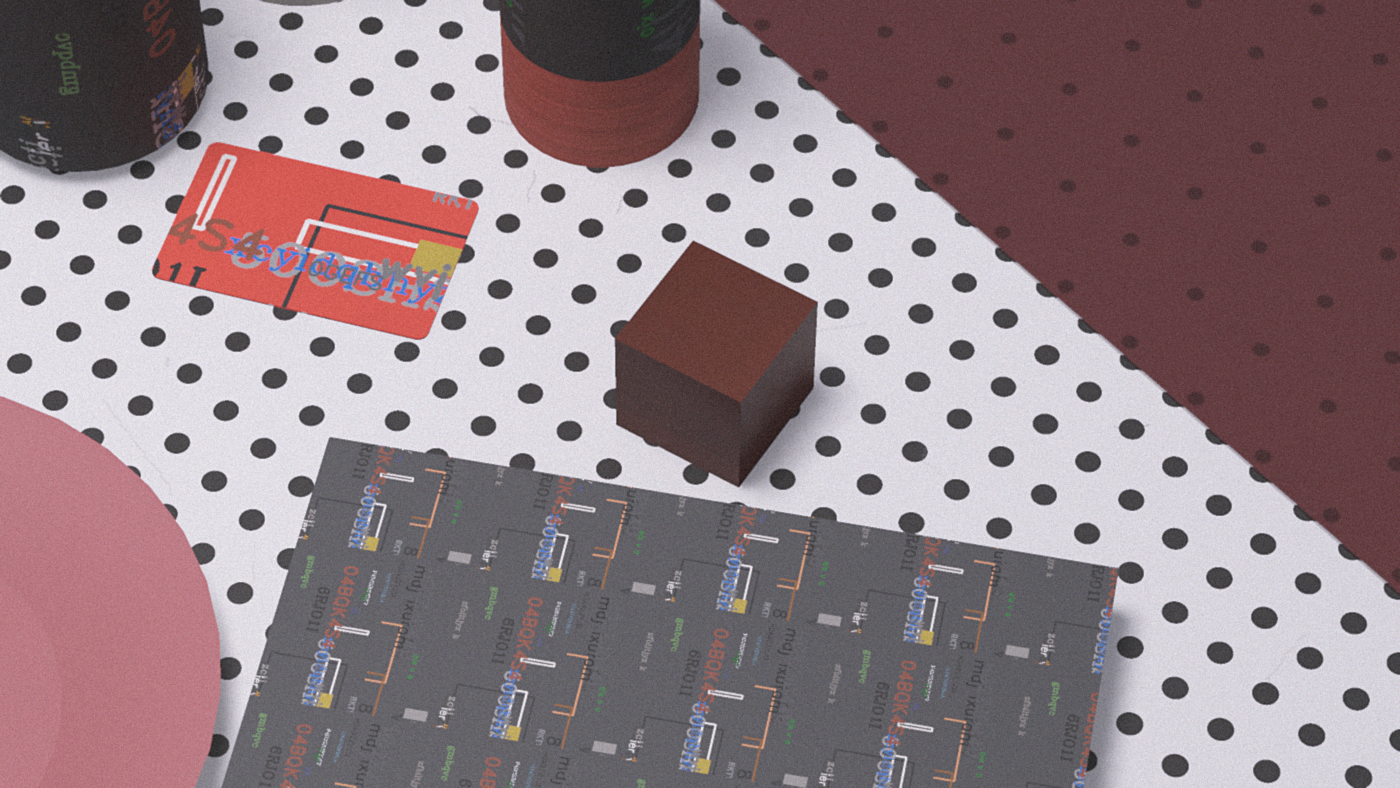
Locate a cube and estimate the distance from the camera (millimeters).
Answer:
(715, 363), 1139 millimeters

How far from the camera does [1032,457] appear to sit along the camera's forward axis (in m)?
1.172

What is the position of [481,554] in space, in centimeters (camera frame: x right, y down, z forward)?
(-6.0, 4.4, 112.4)

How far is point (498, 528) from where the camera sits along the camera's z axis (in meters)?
1.129

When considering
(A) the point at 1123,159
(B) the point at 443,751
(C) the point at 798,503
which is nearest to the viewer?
(B) the point at 443,751

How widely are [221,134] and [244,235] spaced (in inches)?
1.61

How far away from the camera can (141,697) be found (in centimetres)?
110.8

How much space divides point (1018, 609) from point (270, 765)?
207 mm

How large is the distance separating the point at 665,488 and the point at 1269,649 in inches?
6.94

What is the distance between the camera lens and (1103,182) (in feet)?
7.884

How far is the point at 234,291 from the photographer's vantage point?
120.4cm

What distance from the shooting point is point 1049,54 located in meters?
2.461

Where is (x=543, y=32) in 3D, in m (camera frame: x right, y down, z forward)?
(-0.046, -0.105, 1.190)

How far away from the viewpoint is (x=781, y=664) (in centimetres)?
110.3

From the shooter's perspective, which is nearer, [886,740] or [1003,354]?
[886,740]

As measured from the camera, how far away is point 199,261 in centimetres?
121.0

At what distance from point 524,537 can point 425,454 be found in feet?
0.131

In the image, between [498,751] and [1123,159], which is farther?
[1123,159]
